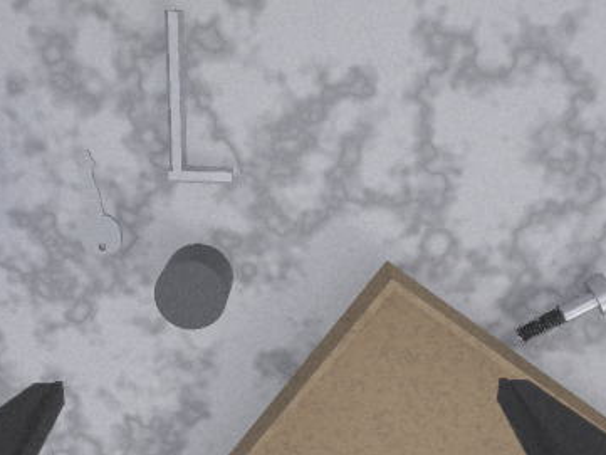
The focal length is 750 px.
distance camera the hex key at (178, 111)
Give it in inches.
13.7 in

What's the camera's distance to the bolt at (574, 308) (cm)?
36.2 cm

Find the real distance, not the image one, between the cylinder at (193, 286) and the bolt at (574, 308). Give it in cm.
18.2 cm

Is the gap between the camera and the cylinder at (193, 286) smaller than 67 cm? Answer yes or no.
yes

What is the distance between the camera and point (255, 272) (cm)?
37.5 cm

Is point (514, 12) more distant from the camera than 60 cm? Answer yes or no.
no

